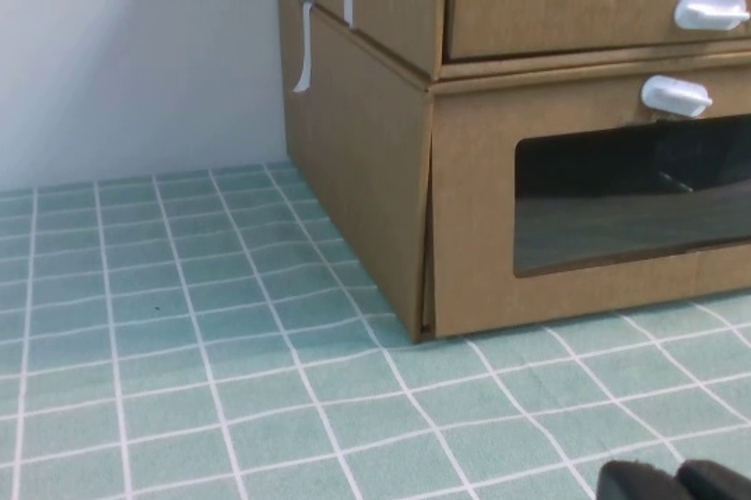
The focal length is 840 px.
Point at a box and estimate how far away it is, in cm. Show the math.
Position in the image: (431, 34)
Opposite edges: (372, 39), (748, 39)
Apparent size = 748 - 372 = 376 px
Actual size ≈ 19.2 cm
Depth = focal length × actual size / apparent size = 840 × 19.2 / 376 = 42.9 cm
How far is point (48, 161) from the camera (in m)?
0.705
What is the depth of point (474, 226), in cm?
44.4
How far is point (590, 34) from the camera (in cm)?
40.8
